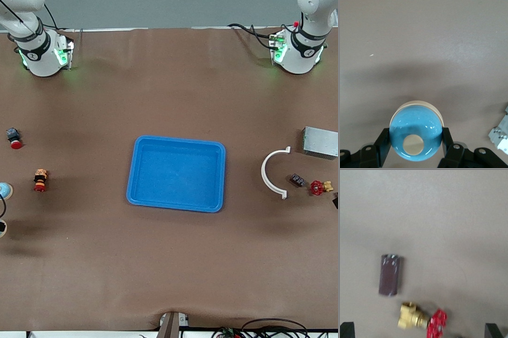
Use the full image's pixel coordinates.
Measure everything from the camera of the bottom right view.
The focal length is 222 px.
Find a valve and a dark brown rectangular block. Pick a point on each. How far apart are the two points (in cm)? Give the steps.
Valve: at (421, 320), depth ~ 33.9 cm
Dark brown rectangular block: at (390, 275), depth ~ 33.9 cm
Difference across the image ~ 8.4 cm
Depth difference = 33.9 - 33.9 = 0.0 cm
Straight-line distance = sqrt(difference across the image**2 + depth difference**2) = sqrt(8.4**2 + 0.0**2) = 8.4 cm
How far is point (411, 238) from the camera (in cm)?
34.8
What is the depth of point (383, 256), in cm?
33.9
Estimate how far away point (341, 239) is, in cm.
36.6
